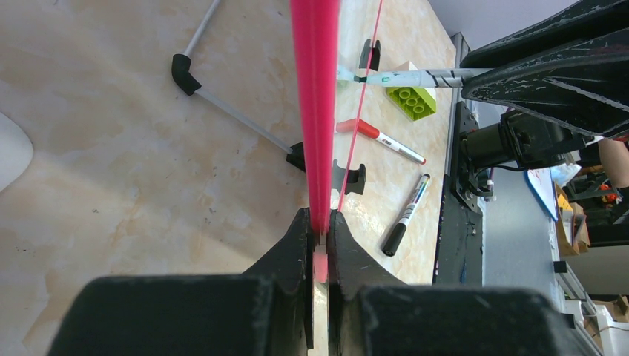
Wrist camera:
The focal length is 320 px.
Prompt: Please find the distance between the white marker seen at [457, 77] and the gripper's fingertips. Answer in inches. Roughly is fine. Answer in a sentence.
Response: Distance is 4 in.

